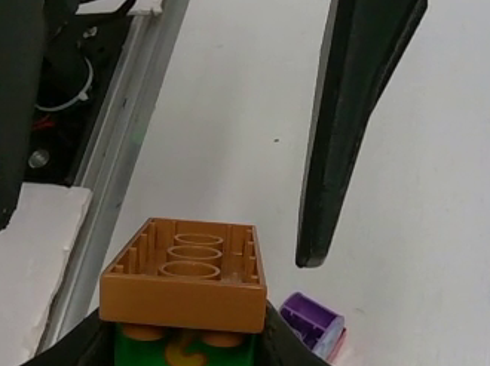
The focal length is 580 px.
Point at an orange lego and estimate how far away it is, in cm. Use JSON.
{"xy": [214, 263], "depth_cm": 13.5}
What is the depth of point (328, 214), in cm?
11.9
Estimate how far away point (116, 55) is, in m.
0.564
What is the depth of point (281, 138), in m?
0.476
